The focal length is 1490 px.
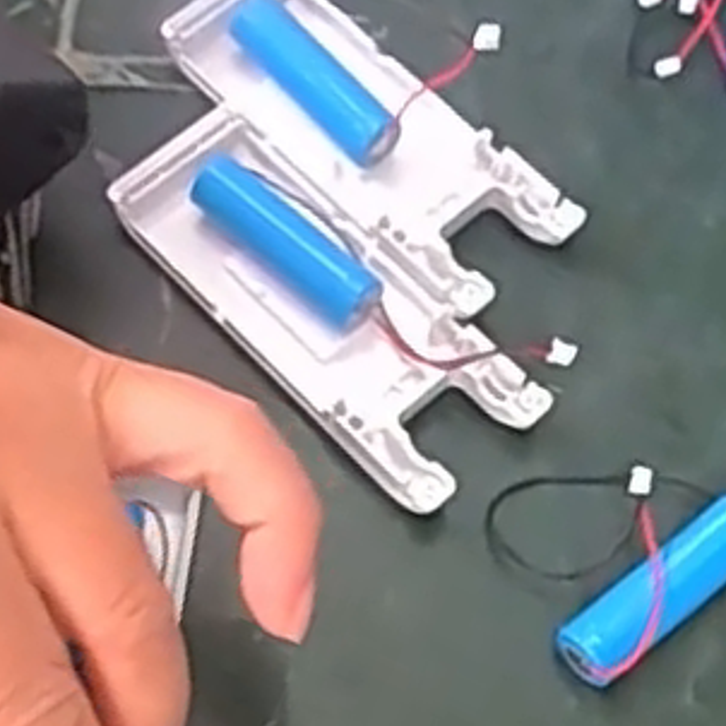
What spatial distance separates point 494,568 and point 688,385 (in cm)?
6.3

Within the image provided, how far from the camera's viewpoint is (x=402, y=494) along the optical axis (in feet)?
1.04

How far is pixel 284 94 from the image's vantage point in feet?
1.20

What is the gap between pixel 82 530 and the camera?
24.5 centimetres

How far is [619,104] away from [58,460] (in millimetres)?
187

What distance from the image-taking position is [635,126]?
371 millimetres

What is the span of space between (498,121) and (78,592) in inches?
6.84

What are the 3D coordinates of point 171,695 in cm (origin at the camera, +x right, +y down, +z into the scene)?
(-3.3, 5.8, 25.4)

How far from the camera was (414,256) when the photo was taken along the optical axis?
340 mm

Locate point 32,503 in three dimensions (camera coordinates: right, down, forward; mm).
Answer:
(-55, 23, 243)

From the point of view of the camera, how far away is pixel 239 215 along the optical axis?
1.121 ft

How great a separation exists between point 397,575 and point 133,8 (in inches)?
6.41

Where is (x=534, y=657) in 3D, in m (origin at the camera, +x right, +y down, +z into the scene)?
(0.036, 0.062, 0.311)

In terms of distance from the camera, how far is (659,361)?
34.4 cm

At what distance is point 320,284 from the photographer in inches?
13.20

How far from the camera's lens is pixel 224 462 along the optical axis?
25.0 cm

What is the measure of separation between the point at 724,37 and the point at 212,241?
0.14m

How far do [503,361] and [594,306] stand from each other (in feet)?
0.11
